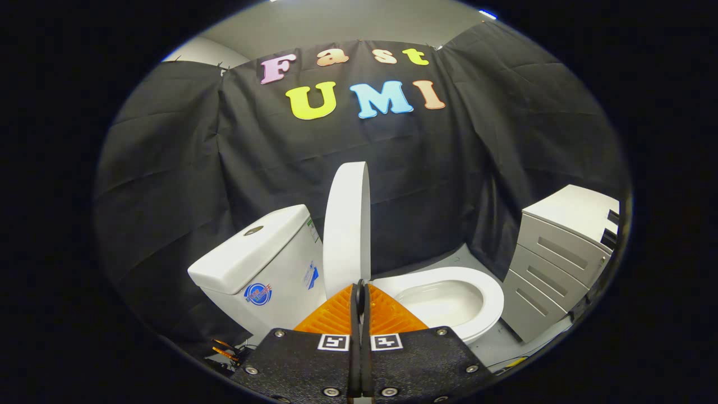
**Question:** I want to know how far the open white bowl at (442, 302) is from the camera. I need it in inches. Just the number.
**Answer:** 17.3

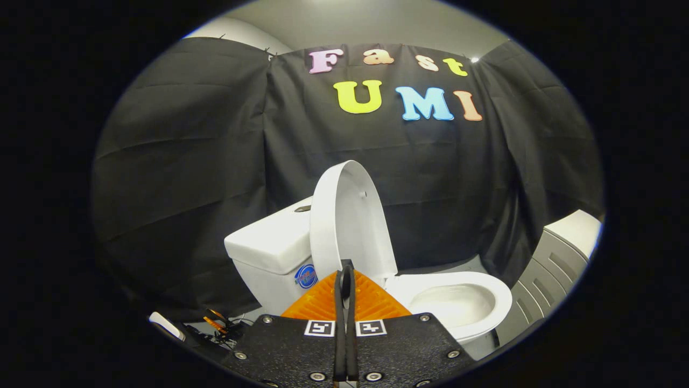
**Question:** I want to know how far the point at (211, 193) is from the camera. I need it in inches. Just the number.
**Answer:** 24.5

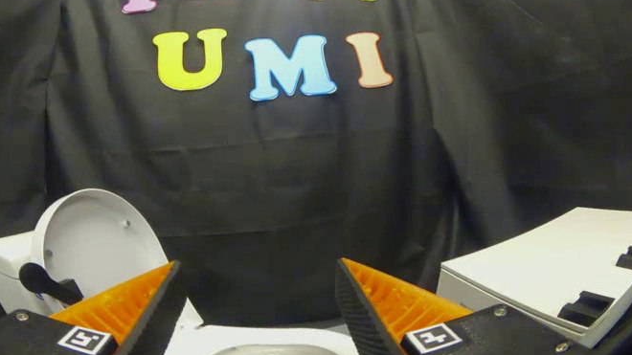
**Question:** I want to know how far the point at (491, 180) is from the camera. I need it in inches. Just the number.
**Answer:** 37.8

